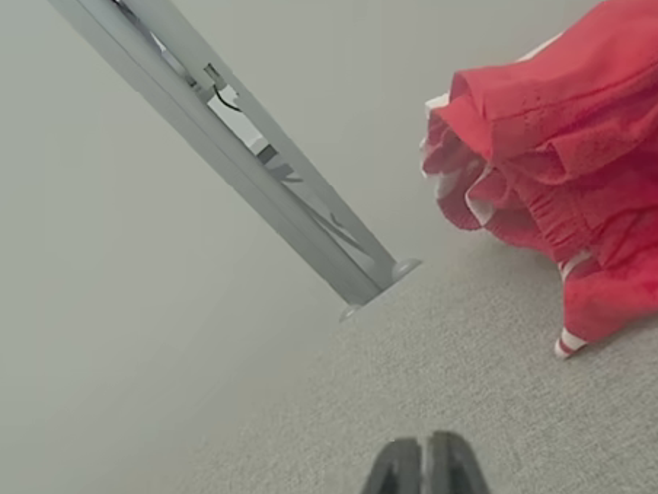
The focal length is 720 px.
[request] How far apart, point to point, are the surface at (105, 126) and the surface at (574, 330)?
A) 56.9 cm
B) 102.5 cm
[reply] A
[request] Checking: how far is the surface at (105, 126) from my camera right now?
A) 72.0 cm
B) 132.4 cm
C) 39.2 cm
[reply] A
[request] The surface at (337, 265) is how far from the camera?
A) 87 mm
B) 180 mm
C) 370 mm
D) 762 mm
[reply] D
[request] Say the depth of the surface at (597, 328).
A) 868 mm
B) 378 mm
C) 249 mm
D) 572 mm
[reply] C
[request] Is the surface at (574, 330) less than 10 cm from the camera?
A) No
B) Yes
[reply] A
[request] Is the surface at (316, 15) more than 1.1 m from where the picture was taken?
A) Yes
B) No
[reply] B
